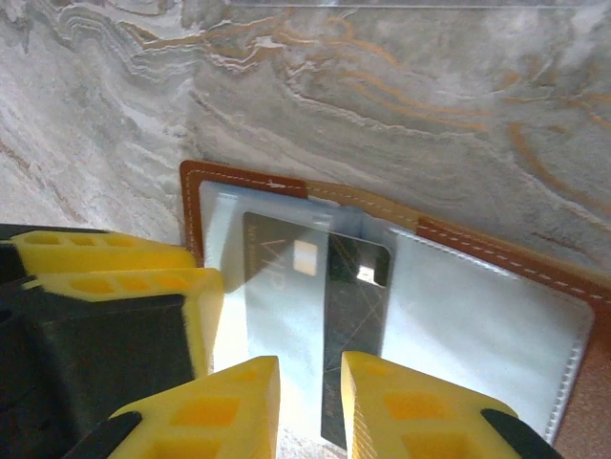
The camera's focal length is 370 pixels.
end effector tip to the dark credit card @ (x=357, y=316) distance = 33 millimetres
